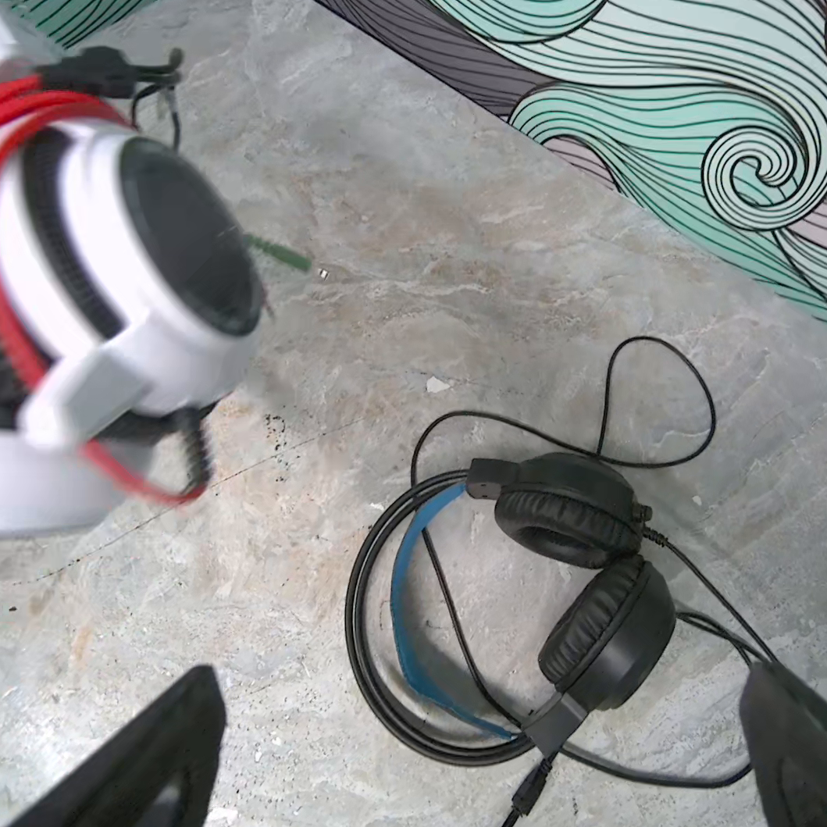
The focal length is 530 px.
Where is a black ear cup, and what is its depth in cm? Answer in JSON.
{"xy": [589, 622], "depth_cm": 31.7}
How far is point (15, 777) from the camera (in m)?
0.330
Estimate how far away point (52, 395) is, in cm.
14.9
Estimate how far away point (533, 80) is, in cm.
59.7
